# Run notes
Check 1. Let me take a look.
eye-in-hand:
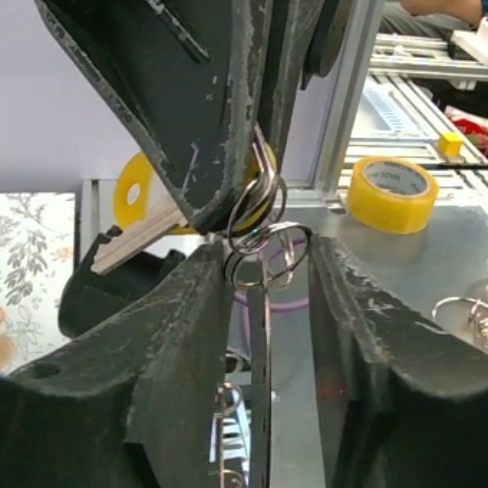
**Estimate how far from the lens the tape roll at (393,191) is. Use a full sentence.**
From the look of it, the tape roll at (393,191) is 75.7 centimeters from the camera.

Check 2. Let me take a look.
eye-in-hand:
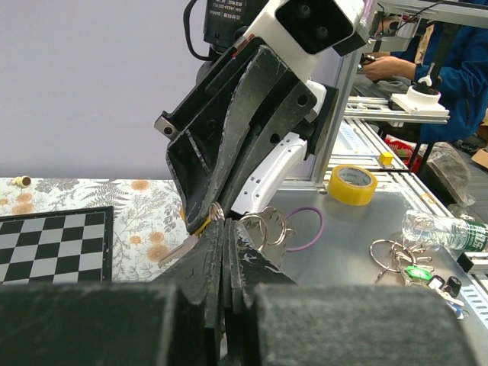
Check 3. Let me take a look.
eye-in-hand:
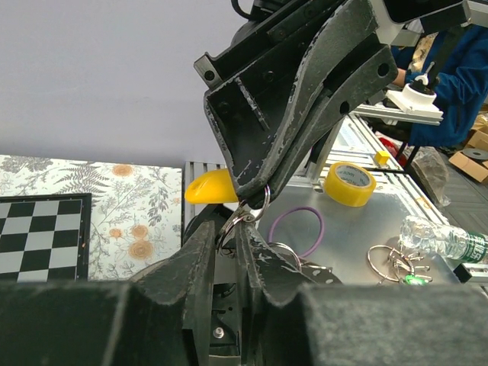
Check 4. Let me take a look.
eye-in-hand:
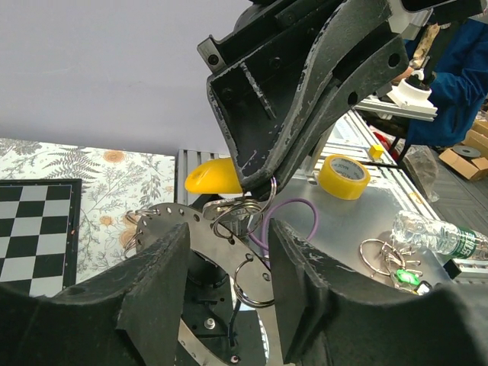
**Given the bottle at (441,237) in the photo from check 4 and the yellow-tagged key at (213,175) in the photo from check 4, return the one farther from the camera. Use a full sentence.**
Comparing the yellow-tagged key at (213,175) in the photo from check 4 and the bottle at (441,237) in the photo from check 4, the more distant object is the bottle.

